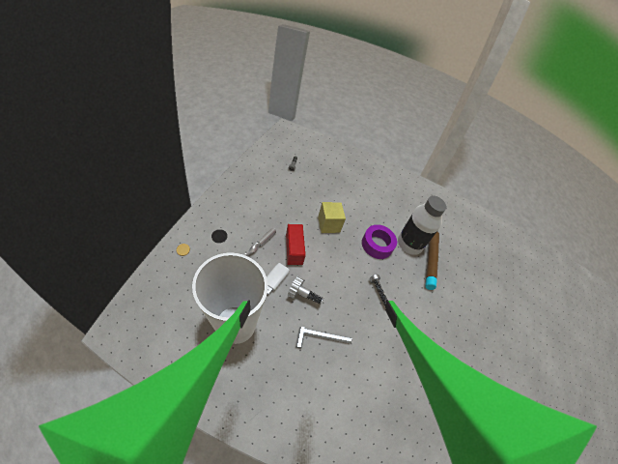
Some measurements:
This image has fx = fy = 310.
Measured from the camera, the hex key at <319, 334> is 36.8 centimeters away.
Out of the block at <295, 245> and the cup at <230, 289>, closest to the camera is the cup.
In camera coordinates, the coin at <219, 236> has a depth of 43.8 centimeters.
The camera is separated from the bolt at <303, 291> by 38.8 centimeters.
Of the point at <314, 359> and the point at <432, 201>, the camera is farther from the point at <432, 201>.
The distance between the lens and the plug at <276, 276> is 40.5 centimeters.
